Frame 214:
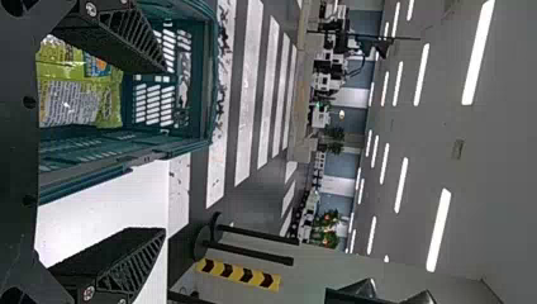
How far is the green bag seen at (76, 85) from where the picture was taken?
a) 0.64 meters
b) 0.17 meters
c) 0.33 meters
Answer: c
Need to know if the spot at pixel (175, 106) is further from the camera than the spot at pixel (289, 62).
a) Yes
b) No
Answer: b
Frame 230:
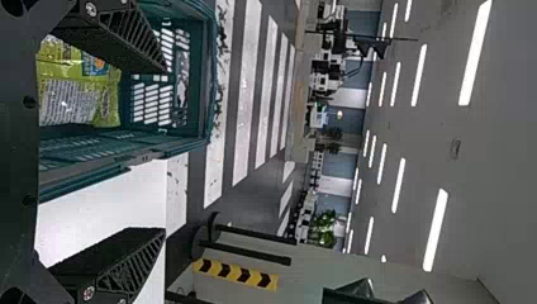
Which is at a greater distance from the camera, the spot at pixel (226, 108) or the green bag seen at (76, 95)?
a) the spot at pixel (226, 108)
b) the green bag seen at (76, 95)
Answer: a
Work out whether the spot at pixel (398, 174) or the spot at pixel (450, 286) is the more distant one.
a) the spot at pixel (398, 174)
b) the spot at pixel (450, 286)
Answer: a
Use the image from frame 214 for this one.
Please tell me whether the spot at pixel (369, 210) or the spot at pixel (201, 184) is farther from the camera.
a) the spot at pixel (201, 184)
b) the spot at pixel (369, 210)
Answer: b
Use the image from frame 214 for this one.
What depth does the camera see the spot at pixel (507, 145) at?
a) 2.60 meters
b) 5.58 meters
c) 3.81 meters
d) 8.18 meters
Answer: a
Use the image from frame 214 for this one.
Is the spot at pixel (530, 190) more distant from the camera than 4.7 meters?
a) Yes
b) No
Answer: b
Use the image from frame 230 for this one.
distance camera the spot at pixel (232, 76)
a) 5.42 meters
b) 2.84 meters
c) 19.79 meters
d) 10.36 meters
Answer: b
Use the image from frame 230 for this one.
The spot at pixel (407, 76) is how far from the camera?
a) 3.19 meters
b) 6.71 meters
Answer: b
